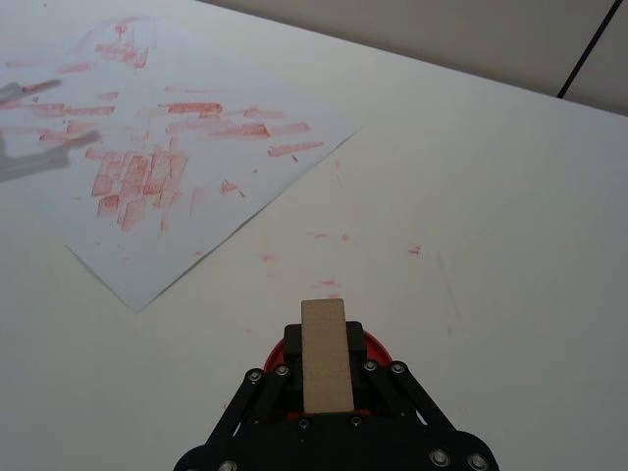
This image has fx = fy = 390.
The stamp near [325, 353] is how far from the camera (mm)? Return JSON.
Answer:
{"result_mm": 151}
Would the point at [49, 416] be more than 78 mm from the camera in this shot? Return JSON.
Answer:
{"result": true}
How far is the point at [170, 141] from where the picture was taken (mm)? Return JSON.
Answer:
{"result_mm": 289}
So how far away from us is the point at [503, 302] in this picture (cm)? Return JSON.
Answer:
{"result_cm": 22.0}
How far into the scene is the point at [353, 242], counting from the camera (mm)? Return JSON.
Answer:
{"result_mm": 242}
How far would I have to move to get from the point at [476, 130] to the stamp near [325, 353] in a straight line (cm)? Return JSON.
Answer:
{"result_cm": 24.7}
